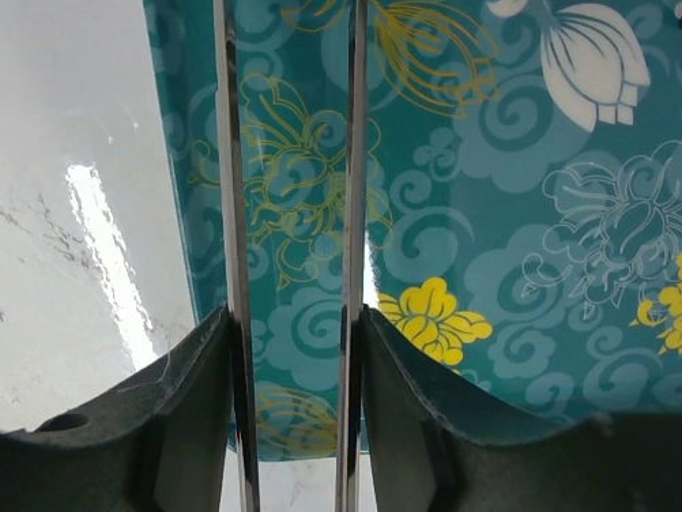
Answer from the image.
**Question:** What depth would a depth sensor at the camera report for the surface at (131, 441)?
**Answer:** Depth: 5.9 cm.

**Question:** how far away is the surface at (170, 157) from the camera in this shot
**Answer:** 17.6 cm from the camera.

**Question:** How far do you reckon the surface at (131, 441) is from the surface at (223, 282)?
**Answer:** My estimate is 15.4 cm.

**Question:** Please identify which of the surface at (489, 23) and the surface at (632, 283) is nearest the camera.
**Answer:** Going with the surface at (489, 23).

**Question:** How far is the surface at (557, 373) from me, looking through this camera?
**Answer:** 24.4 cm, roughly.

**Question:** Is it the case that the surface at (223, 282) lies farther from the camera than the surface at (221, 384)?
**Answer:** Yes.

**Question:** distance from the surface at (632, 283) to the surface at (221, 384)?
**Answer:** Estimated: 18.8 cm.

